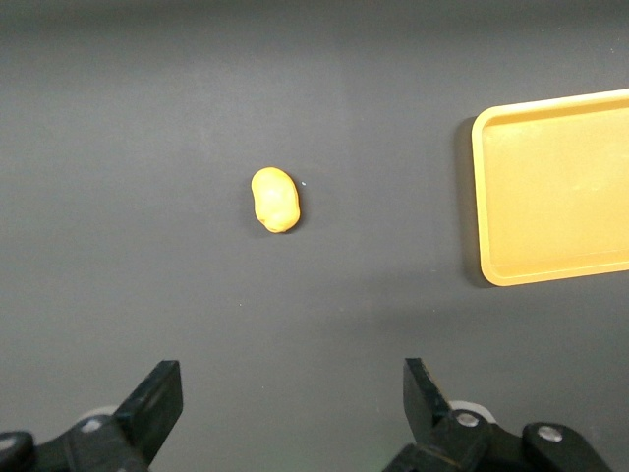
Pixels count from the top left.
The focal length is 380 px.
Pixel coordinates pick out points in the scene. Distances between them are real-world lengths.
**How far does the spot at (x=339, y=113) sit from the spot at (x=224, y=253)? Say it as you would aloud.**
Twenty-seven centimetres.

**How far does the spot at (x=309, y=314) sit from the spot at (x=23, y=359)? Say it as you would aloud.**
Forty-seven centimetres.

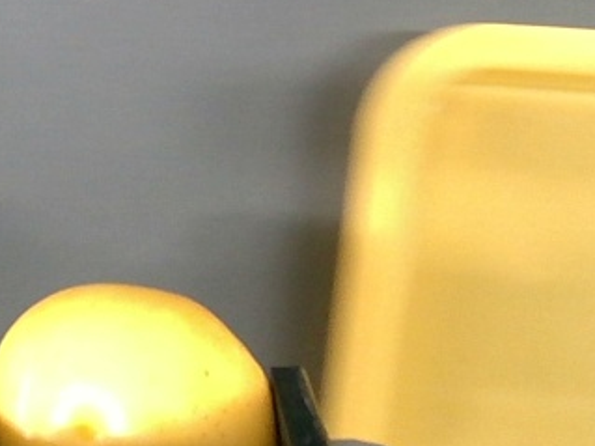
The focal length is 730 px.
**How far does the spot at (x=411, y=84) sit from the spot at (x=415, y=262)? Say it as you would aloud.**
Seven centimetres.

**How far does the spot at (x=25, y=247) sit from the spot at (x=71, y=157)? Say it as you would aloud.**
Four centimetres.

